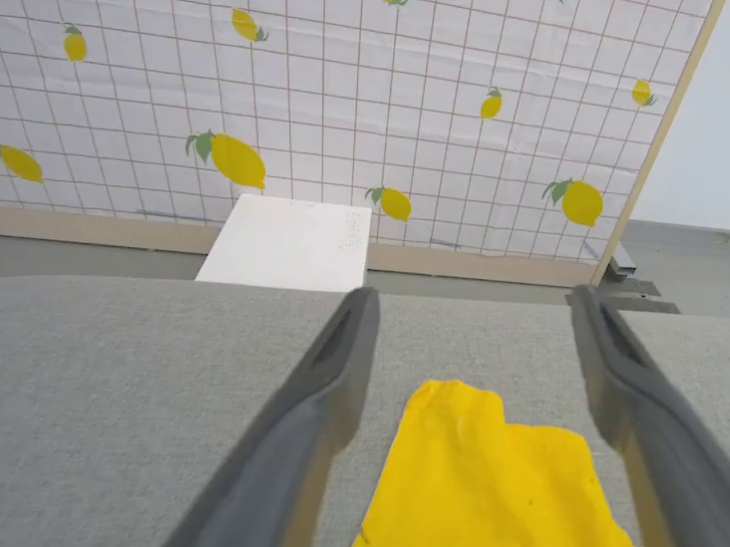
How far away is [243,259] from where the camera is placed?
774 mm

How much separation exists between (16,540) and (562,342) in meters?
0.335

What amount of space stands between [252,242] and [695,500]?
0.780 meters

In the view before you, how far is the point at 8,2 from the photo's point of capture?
0.727m

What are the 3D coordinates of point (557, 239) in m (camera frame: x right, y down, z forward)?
(0.374, -0.068, 0.904)

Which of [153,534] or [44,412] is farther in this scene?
[44,412]

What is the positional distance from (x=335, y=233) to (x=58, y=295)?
0.483 m

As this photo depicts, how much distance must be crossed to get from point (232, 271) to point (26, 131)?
0.422 meters

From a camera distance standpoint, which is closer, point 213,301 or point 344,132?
point 213,301

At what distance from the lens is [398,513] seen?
0.813 feet

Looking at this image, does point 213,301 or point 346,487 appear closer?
point 346,487

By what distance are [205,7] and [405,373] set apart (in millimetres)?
628

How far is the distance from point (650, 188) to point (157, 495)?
1107mm

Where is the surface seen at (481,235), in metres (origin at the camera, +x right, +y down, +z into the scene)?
(0.222, -0.074, 0.916)

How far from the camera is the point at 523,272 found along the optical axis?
96.0 centimetres

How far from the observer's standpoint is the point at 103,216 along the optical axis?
95.9 centimetres

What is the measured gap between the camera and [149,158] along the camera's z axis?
0.872 meters

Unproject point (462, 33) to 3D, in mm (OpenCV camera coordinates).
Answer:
(141, -353, 695)

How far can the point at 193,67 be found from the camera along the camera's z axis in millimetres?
763

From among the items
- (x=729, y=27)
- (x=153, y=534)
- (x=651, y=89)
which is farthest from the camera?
(x=729, y=27)

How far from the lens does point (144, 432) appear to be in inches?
11.28

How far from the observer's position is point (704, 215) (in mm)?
1054

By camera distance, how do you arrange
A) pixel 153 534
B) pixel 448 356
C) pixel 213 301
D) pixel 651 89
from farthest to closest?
pixel 651 89, pixel 213 301, pixel 448 356, pixel 153 534
